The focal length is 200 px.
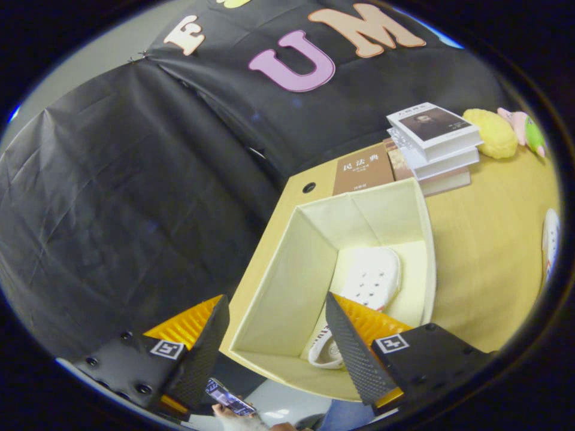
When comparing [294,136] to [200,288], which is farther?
[294,136]

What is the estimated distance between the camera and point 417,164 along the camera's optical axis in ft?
1.125

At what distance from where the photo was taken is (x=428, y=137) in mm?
314

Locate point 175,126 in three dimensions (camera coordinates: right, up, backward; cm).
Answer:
(-50.2, 47.5, -69.8)

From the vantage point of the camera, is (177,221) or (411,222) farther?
(177,221)

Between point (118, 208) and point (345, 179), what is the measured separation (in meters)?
0.785

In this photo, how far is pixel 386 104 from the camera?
63.5 cm

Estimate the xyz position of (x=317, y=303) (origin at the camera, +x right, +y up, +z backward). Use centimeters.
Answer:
(5.4, -17.6, -31.2)

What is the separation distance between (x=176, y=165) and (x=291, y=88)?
2.069ft

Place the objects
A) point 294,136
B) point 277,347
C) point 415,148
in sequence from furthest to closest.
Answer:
point 294,136
point 415,148
point 277,347

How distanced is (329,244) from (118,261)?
69.0cm

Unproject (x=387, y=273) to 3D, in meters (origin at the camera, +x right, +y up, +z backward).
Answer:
(0.157, -0.102, -0.266)

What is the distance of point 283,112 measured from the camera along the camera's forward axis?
81.4 centimetres

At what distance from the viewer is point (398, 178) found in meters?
0.411

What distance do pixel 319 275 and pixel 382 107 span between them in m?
0.821

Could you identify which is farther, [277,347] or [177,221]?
[177,221]

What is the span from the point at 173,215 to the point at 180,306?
401mm

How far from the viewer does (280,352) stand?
23.0 cm

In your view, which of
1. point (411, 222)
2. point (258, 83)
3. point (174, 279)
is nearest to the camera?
point (411, 222)

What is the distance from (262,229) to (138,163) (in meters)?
0.648

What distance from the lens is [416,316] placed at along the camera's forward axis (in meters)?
0.209

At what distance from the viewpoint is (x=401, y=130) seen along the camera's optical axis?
423mm

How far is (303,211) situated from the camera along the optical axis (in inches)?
12.65
